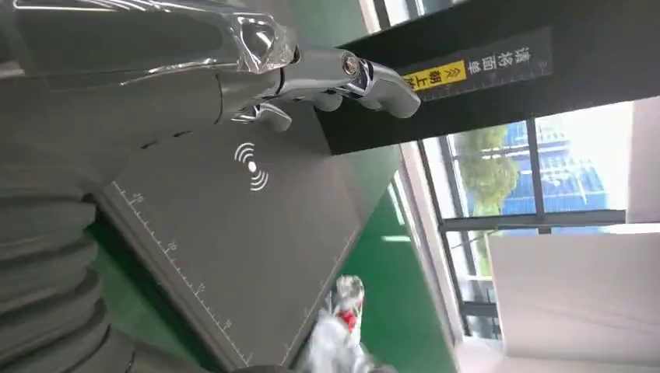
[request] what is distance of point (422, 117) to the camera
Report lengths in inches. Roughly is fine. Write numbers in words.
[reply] Fourteen inches
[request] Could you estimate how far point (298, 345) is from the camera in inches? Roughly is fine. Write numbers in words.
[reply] Fourteen inches
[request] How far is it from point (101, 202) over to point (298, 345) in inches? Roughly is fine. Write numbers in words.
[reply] Nine inches
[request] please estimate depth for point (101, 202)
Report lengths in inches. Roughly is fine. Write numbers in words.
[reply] Eight inches
